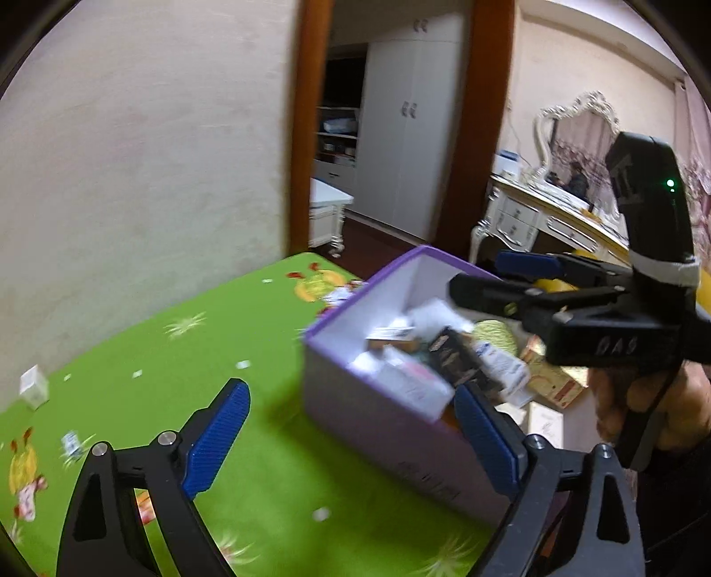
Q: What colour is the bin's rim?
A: Purple
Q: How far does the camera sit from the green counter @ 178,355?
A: 0.9 feet.
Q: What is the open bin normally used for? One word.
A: Storage
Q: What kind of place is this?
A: A room in a home
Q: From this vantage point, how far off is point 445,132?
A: Around 5.1 feet.
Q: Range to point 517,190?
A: The camera is 4.2 feet from point 517,190.
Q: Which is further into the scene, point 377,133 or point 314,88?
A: Point 377,133 is further.
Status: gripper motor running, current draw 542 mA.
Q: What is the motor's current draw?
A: The motor's current draw is 542 mA.
